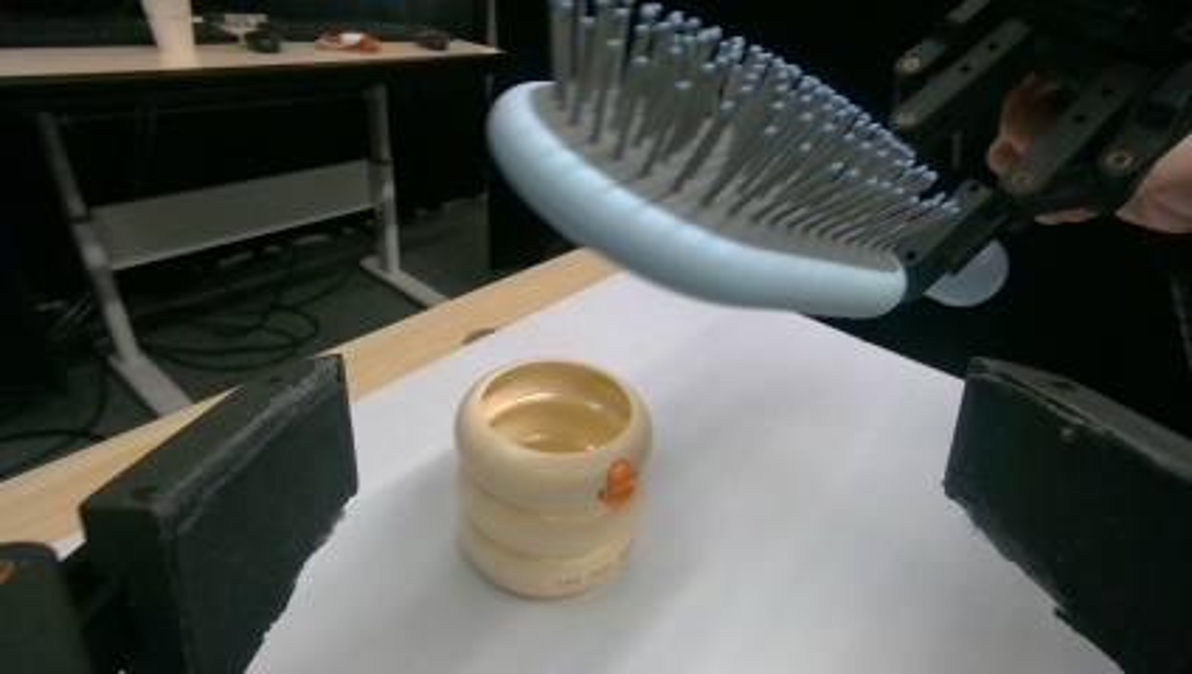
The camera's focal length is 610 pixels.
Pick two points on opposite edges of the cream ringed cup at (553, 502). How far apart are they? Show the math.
Actual size: about 12.7 cm
Edge pixels: (553, 360), (553, 596)
Apparent size = 596 - 360 = 236 px
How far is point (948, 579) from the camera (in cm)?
37.1
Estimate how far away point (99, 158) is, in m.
1.353
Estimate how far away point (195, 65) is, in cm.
95.1
